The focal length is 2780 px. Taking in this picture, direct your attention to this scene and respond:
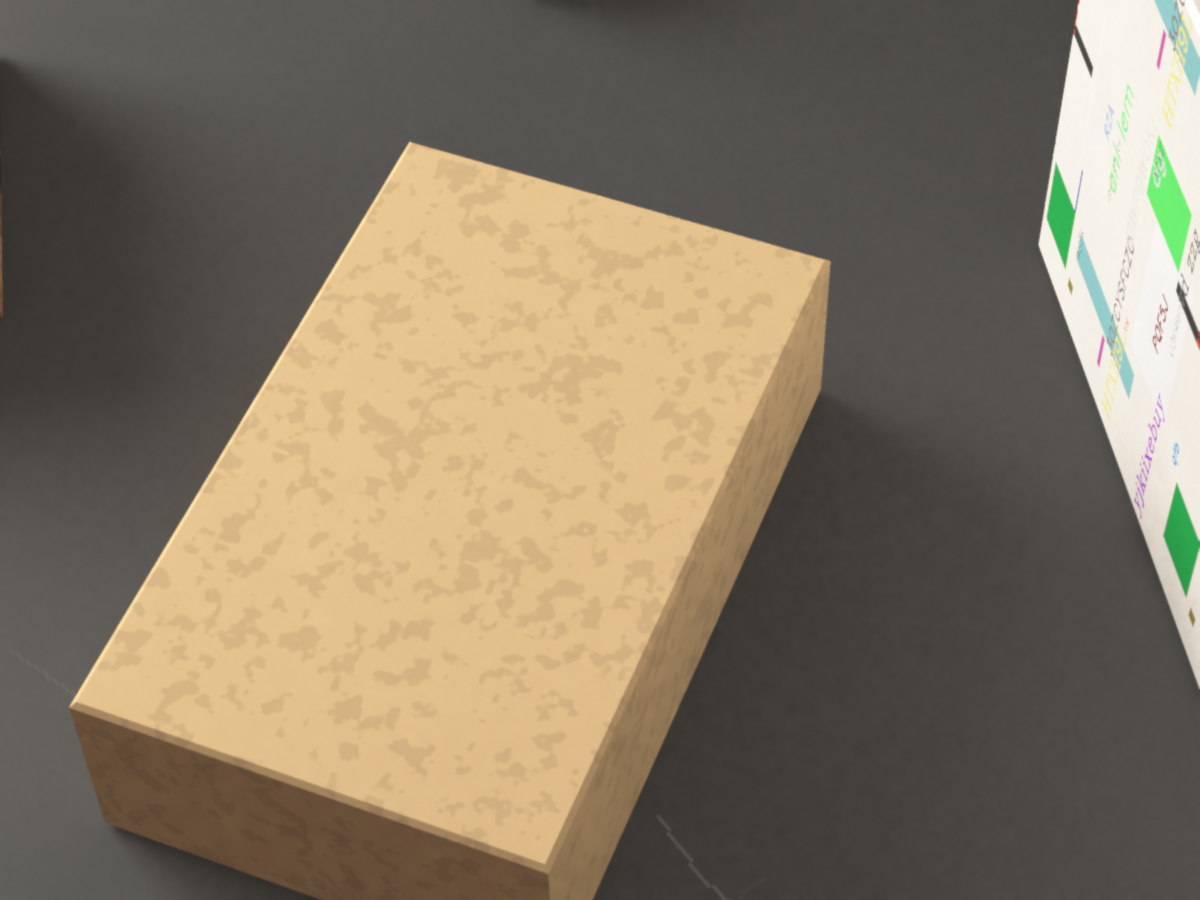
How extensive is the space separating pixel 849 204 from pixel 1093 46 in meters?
0.067

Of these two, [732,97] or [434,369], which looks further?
[732,97]

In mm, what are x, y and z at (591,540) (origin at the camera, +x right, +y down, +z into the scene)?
(-1, 13, 397)

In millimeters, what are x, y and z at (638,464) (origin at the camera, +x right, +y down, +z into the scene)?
(6, 2, 405)

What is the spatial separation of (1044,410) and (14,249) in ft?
0.580

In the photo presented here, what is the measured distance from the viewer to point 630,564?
39.4 cm

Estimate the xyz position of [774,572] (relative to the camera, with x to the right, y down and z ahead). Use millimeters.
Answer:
(27, 19, 433)

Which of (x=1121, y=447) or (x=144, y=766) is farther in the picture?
(x=1121, y=447)

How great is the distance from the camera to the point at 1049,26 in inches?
19.91

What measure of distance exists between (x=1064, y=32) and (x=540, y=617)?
0.179 meters

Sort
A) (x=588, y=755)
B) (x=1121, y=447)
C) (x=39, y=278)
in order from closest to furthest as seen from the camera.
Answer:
1. (x=588, y=755)
2. (x=1121, y=447)
3. (x=39, y=278)

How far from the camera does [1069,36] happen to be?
0.504m

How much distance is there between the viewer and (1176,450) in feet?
1.351

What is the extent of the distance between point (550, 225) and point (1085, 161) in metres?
0.085

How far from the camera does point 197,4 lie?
51.3 centimetres

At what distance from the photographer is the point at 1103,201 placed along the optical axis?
1.412ft

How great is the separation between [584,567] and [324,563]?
3.7cm

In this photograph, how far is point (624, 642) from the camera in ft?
1.266

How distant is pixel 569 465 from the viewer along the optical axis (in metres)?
0.405

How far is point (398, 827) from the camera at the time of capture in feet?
1.218

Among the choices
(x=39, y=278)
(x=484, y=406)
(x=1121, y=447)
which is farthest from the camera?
(x=39, y=278)

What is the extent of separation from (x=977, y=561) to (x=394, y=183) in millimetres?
109
